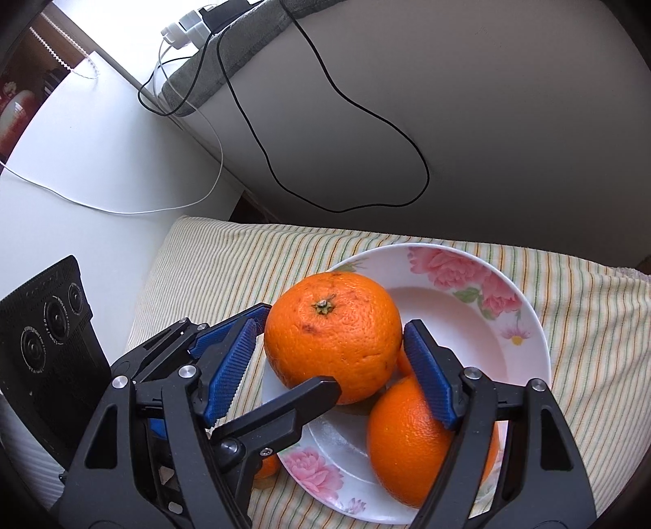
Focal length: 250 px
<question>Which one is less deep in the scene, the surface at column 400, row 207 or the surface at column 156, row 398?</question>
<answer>the surface at column 156, row 398</answer>
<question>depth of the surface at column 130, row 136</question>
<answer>310 mm</answer>
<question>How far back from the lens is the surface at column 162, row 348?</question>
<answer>128 mm</answer>
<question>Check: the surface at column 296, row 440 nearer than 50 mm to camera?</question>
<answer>no</answer>
